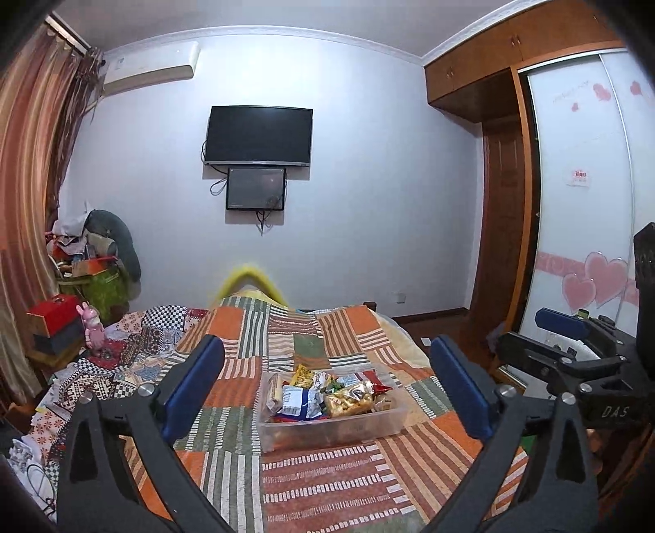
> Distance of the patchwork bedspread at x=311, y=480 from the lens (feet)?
0.9ft
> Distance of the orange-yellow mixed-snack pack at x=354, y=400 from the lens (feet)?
1.2ft
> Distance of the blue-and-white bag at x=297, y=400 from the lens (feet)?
1.2ft
